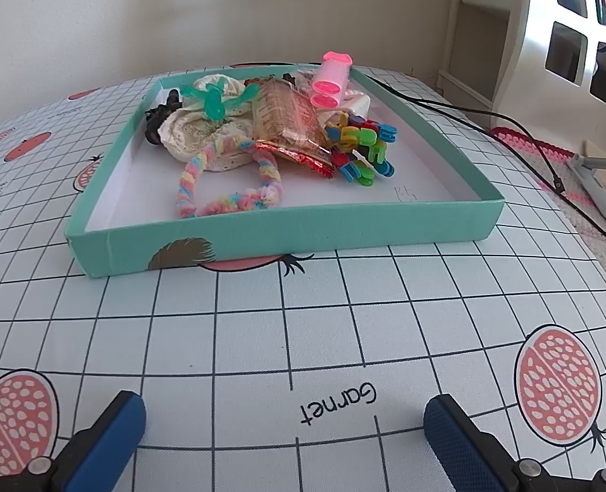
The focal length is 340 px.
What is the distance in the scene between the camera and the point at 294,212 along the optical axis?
0.465 feet

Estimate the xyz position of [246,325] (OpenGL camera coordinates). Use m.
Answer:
(-0.023, -0.032, -0.133)

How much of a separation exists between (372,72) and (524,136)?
260 mm

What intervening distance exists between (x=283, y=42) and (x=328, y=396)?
1.927 feet

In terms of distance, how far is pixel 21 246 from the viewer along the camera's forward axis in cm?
16.6

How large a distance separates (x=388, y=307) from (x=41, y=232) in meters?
0.218

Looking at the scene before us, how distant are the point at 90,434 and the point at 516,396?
0.158 m

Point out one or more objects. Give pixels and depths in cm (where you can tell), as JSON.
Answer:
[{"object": "shallow tray", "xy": [286, 232], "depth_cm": 15.0}, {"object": "black clip", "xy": [159, 118], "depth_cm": 23.6}, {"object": "crinkly snack packet", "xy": [289, 129], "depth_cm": 19.7}, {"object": "grid-printed tablecloth", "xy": [330, 338], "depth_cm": 13.0}, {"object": "black cable", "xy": [558, 184]}, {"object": "pink hair roller", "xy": [330, 78], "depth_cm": 22.8}]

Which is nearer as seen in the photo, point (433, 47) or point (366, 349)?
point (366, 349)

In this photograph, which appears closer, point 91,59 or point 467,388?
point 467,388

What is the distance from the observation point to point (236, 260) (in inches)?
6.27

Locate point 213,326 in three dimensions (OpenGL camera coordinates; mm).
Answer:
(-37, -33, -131)

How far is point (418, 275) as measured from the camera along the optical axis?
0.521ft

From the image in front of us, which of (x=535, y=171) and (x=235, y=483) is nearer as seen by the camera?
(x=235, y=483)

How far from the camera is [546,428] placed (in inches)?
3.92

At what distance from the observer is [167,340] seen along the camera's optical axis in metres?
0.125

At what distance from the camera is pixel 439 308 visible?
0.473 ft

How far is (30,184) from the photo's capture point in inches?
8.86
